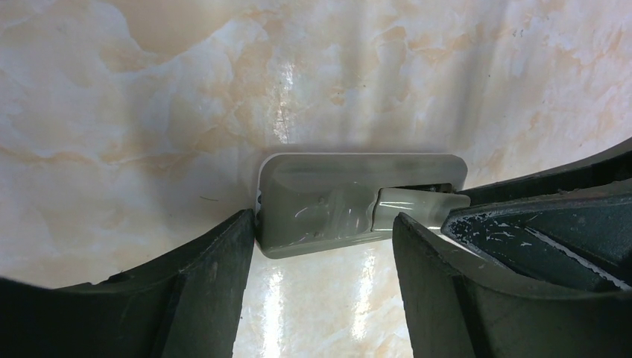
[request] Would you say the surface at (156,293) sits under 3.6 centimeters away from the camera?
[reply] Nope
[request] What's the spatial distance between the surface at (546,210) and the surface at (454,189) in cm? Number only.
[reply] 5.3
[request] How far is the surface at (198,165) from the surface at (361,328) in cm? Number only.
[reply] 16.4
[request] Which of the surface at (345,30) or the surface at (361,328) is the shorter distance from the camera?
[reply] surface at (345,30)
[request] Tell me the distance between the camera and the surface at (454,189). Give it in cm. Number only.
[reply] 18.8
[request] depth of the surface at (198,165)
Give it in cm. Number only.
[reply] 13.3
